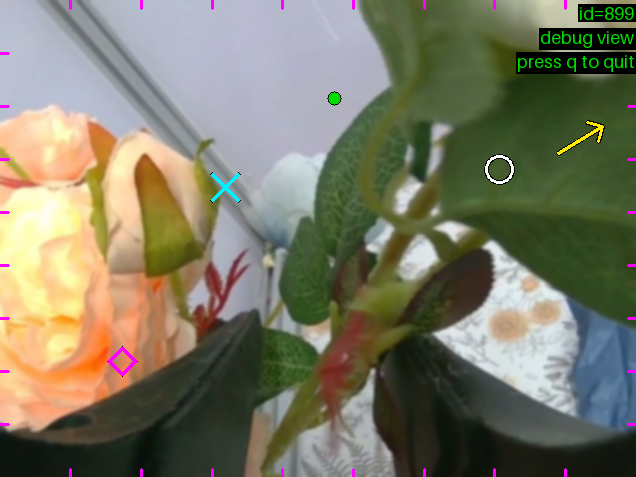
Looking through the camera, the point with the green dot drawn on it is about 647 millimeters away.
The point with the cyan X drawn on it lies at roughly 733 millimeters from the camera.
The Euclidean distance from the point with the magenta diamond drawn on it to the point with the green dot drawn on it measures 543 millimeters.
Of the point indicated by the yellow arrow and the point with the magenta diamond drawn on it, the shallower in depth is the point indicated by the yellow arrow.
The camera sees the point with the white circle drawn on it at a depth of 88 millimeters.
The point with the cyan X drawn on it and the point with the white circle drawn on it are 667 millimeters apart.
